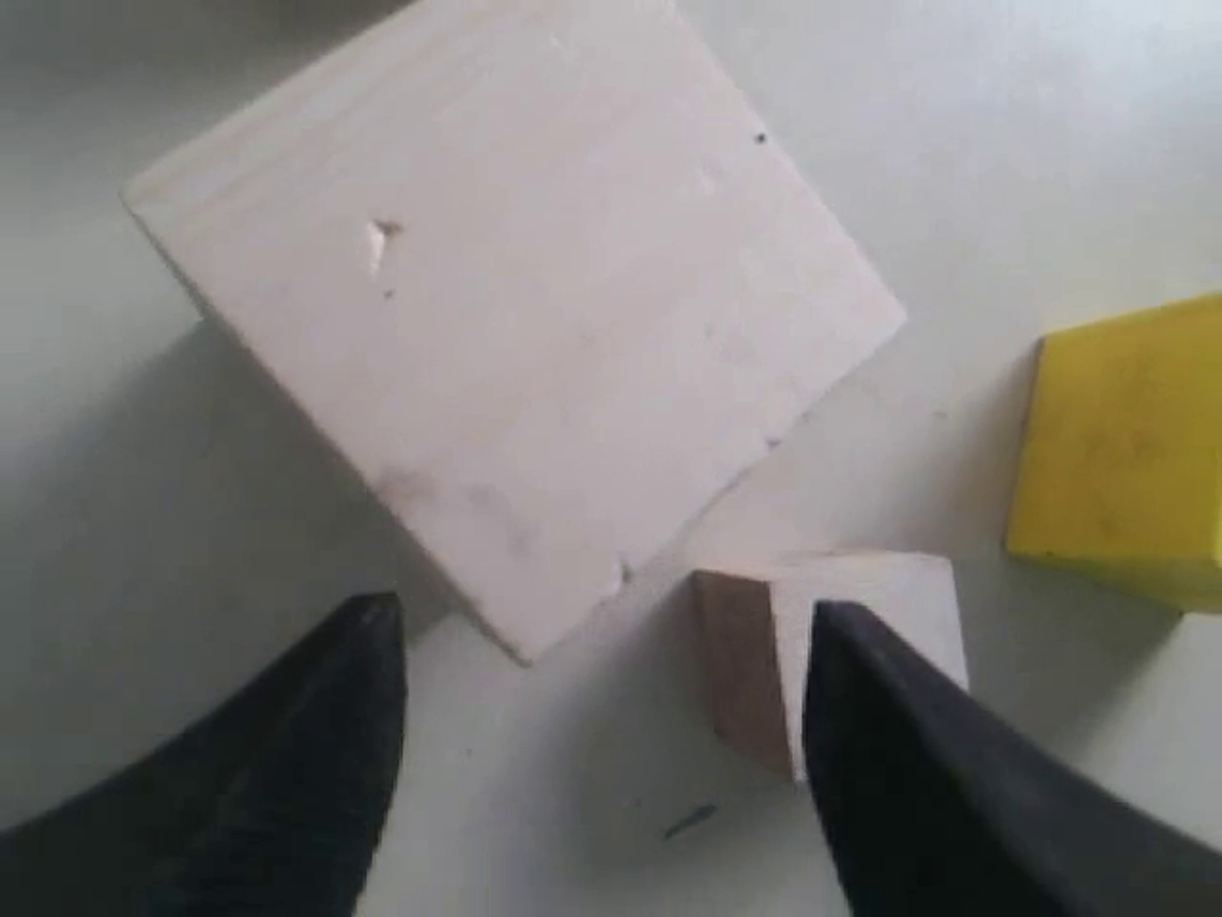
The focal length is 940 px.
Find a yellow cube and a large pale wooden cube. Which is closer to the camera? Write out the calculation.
Yellow cube: pixel (1117, 497), depth ≈ 21.1 cm
Large pale wooden cube: pixel (510, 239), depth ≈ 13.0 cm
Comparison: 13.0 < 21.1
Closer: large pale wooden cube
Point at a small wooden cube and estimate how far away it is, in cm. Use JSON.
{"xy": [757, 610], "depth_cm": 18.7}
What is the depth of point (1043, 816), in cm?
7.2
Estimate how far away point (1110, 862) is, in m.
0.07
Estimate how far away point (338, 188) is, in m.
0.12
